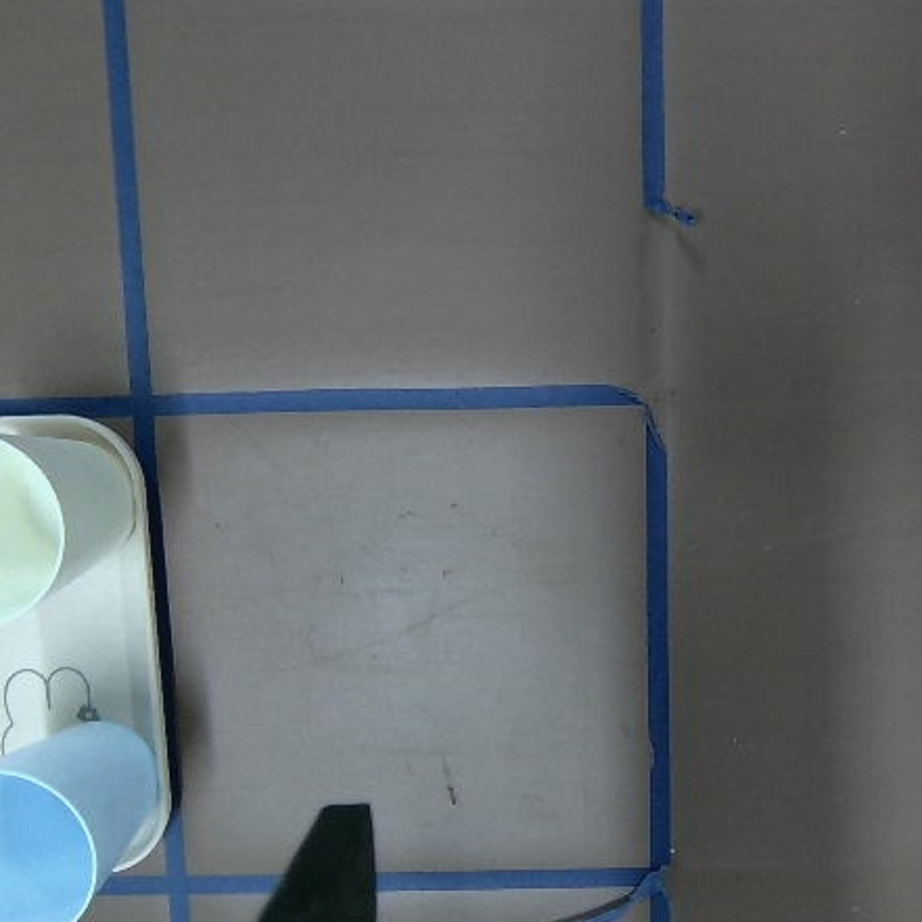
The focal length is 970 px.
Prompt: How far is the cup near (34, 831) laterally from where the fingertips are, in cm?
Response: left by 28.1

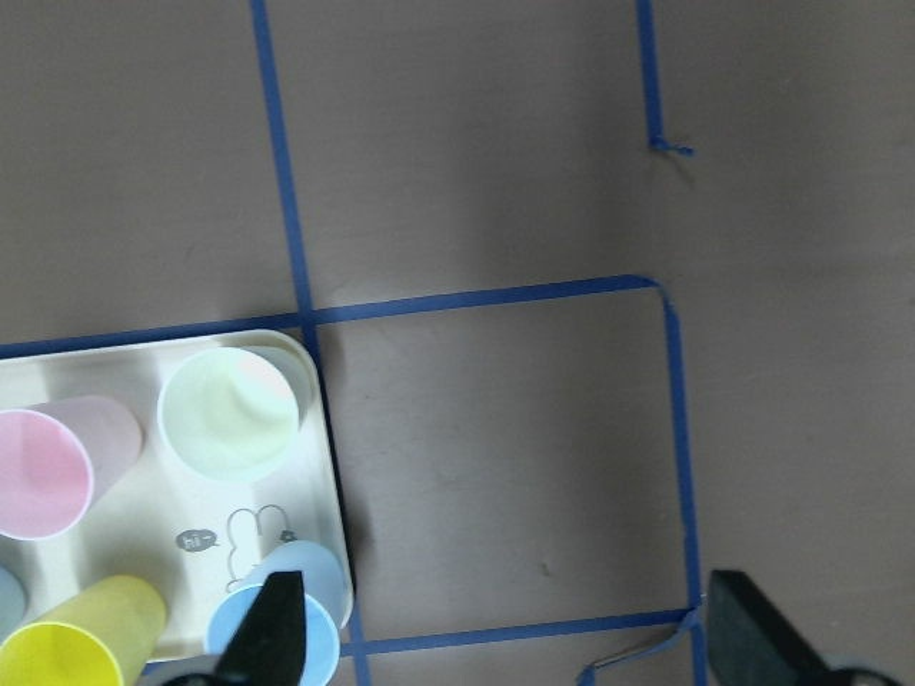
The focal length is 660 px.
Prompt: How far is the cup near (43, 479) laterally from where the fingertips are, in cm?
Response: left by 27.7

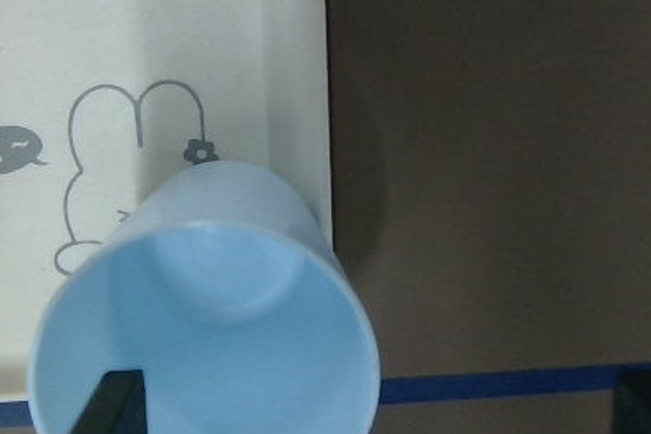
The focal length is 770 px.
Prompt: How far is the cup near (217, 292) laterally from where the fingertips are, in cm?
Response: left by 4.9

